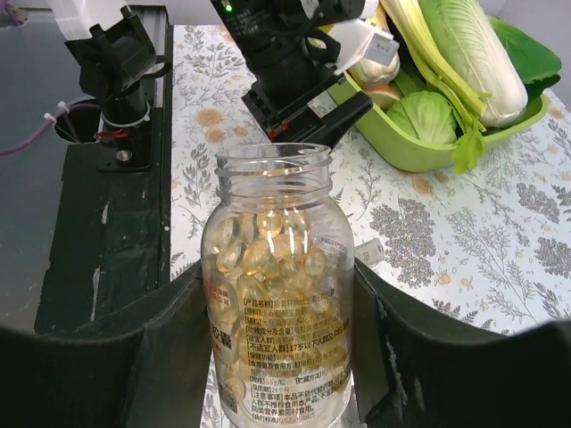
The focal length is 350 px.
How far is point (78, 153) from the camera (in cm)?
47.2
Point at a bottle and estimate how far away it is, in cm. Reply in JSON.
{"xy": [277, 251], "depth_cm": 9.7}
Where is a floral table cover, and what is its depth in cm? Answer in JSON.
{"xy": [476, 241], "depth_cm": 45.9}
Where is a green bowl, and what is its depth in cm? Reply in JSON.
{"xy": [413, 155], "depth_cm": 45.7}
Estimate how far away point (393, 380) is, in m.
0.079
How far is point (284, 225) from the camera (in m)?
0.098
